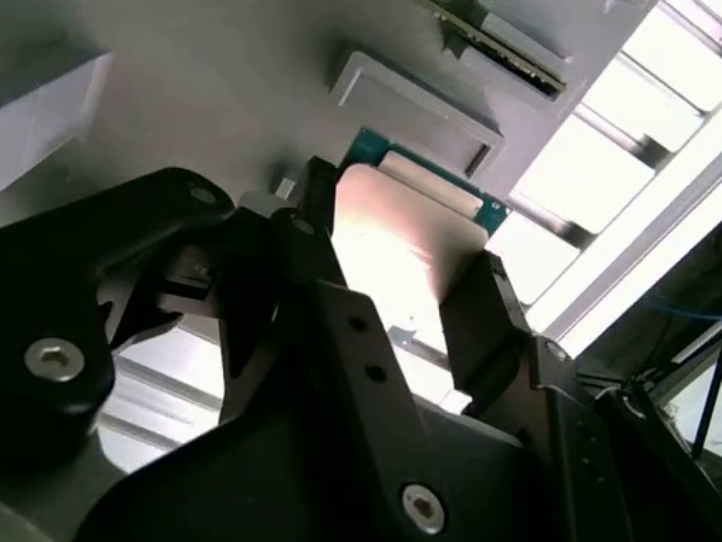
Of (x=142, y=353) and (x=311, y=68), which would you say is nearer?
(x=311, y=68)

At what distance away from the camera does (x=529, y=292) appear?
23.8 cm

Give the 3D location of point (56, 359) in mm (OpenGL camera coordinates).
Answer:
(-36, -11, -66)

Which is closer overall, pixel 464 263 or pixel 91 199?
pixel 91 199

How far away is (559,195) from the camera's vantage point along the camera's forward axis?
0.702ft

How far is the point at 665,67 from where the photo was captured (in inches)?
7.47

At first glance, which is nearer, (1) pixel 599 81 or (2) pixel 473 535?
(2) pixel 473 535

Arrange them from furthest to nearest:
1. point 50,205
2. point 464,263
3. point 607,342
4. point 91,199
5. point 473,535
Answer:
point 607,342
point 50,205
point 464,263
point 91,199
point 473,535

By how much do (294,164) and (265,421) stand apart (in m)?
0.138

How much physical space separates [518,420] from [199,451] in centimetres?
6.1

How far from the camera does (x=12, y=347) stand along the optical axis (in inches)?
2.49

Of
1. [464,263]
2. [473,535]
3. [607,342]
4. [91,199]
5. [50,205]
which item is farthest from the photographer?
[607,342]

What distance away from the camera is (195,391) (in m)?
0.269

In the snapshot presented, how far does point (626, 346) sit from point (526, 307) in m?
1.216

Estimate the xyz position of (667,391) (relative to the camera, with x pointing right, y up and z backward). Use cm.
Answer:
(66.0, -26.1, -121.9)

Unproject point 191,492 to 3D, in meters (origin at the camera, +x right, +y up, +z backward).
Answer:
(-0.018, -0.024, -0.060)

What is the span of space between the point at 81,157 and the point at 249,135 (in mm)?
62

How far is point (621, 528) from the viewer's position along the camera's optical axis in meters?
0.076

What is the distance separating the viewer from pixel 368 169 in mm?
138

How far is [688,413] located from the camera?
1.234 m

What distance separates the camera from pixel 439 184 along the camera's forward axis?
0.473ft

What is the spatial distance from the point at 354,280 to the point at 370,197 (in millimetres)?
24

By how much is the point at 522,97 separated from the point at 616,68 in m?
0.046
